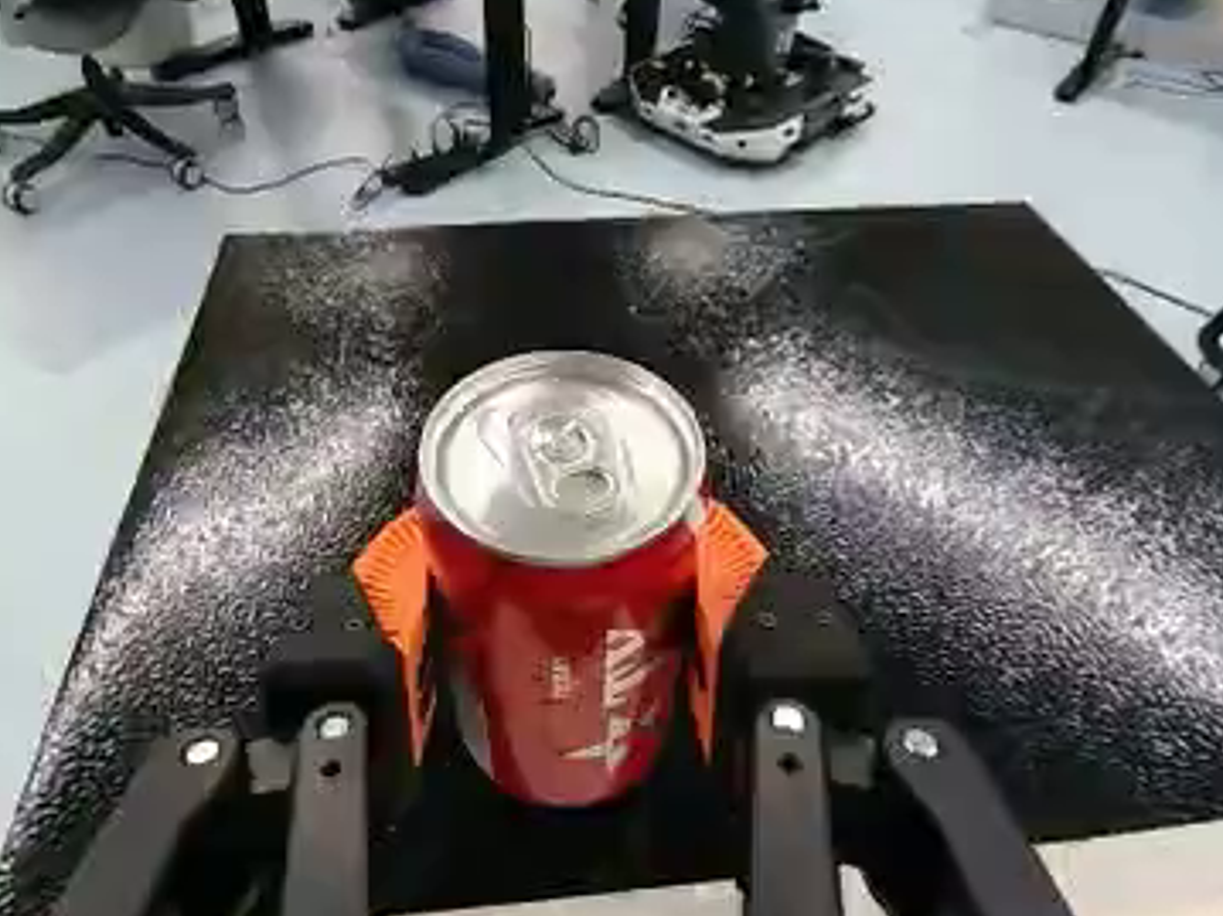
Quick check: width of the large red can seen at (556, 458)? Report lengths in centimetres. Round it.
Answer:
Somewhere near 5 cm.
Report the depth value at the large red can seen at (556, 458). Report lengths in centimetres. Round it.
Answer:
The depth is 16 cm.
